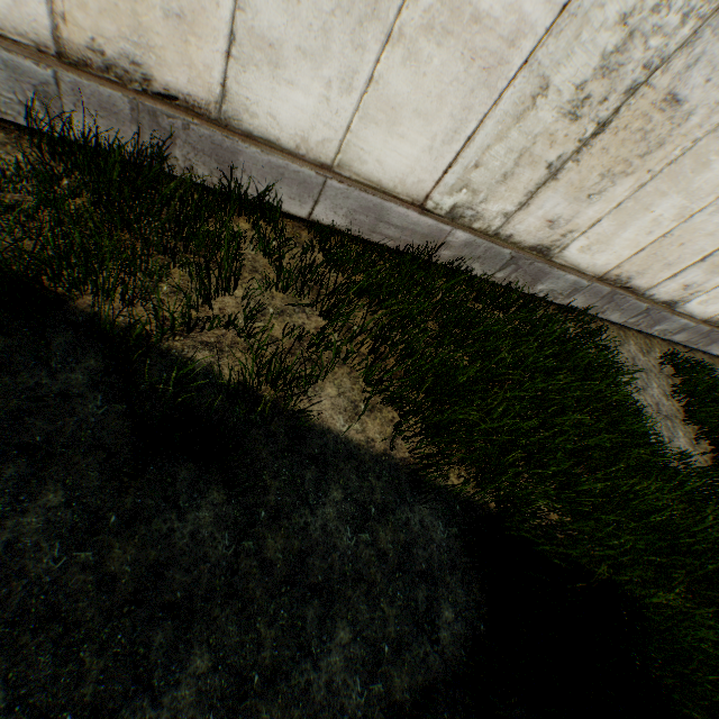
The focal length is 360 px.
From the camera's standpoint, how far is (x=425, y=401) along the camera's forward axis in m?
3.81

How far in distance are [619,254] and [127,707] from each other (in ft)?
24.4

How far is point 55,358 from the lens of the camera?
2.71 meters

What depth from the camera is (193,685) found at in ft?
7.29

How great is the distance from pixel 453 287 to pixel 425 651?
428cm

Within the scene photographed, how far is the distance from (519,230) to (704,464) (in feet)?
18.8

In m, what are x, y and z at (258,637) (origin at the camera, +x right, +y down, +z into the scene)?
(-0.69, 1.92, 2.48)

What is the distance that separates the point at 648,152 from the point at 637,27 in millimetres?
1474

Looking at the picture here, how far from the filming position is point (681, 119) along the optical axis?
12.6ft

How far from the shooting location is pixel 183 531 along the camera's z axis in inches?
101

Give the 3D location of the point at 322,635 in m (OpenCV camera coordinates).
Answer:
(-0.27, 2.03, 2.65)

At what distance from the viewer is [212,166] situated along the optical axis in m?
3.83

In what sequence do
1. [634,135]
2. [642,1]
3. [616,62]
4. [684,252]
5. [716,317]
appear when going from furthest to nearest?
[716,317], [684,252], [634,135], [616,62], [642,1]

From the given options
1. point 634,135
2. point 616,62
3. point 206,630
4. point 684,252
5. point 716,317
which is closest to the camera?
point 206,630

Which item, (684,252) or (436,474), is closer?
(436,474)

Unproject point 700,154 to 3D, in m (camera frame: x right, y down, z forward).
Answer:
(4.02, -2.41, 4.23)

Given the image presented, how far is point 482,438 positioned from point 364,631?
2123 millimetres

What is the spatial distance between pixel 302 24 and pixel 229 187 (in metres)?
1.67

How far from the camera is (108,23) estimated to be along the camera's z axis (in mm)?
2805

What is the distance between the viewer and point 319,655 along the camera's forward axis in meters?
2.59

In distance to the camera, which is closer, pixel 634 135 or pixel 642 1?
pixel 642 1

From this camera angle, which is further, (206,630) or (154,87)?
(154,87)

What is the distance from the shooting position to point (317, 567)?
9.35 ft
